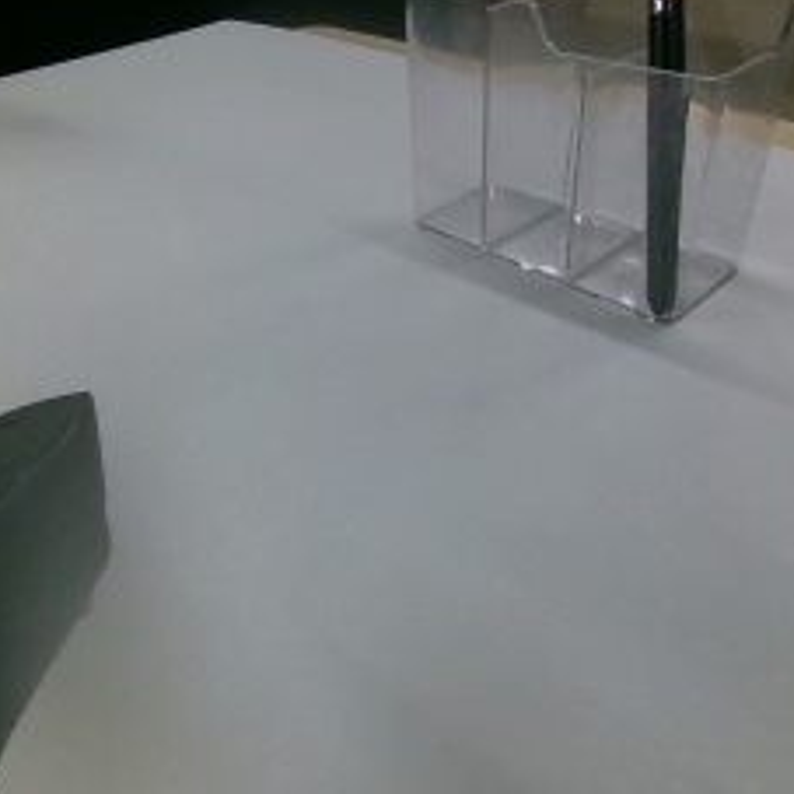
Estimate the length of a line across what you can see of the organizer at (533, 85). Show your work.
Physical size ≈ 12.9 cm
Opposite edges: (415, 121), (766, 156)
Size in the image = √((766 − 415)² + (156 − 121)²) = 353 px
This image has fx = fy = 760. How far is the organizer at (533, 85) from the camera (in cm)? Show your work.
Distance from the camera = focal length × physical size ÷ size in the image = 760 × 12.9 ÷ 353 = 27.8 cm
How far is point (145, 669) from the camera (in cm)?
16.7
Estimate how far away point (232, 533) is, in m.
0.198
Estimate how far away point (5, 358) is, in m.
0.270
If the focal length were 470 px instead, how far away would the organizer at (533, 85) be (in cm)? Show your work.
Distance from the camera = focal length × physical size ÷ size in the image = 470 × 12.9 ÷ 353 = 17.2 cm
